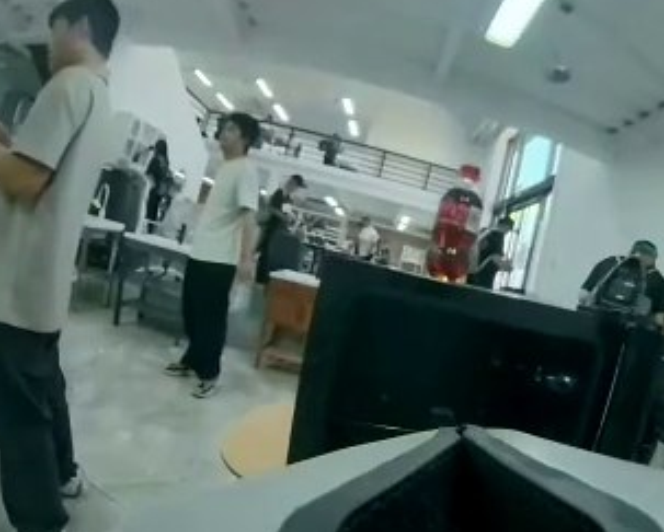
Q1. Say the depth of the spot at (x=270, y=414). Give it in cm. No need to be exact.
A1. About 106 cm.

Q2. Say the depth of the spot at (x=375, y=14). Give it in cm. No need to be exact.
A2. About 216 cm.

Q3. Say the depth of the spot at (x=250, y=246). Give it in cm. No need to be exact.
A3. About 200 cm.

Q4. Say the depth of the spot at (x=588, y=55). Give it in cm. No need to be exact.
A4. About 162 cm.

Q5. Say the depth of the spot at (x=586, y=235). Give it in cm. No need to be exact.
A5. About 260 cm.

